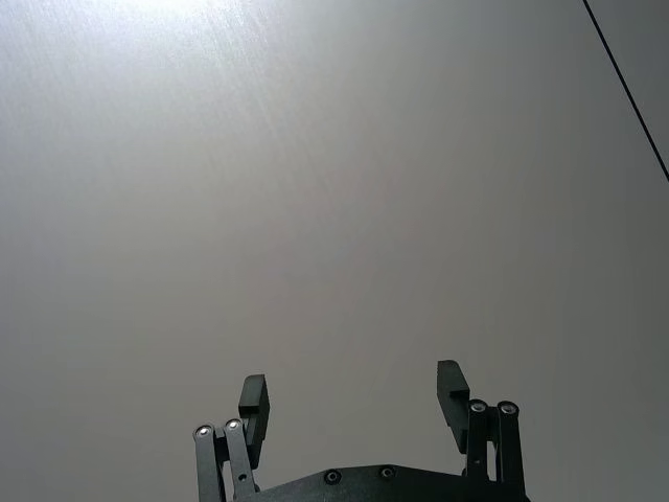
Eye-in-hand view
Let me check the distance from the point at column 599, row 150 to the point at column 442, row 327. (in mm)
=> 279
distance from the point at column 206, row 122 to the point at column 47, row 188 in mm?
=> 190
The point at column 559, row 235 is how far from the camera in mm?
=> 465
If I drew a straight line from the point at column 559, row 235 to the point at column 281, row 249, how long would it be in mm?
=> 314
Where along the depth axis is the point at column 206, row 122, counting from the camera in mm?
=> 468
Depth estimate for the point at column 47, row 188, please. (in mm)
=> 454
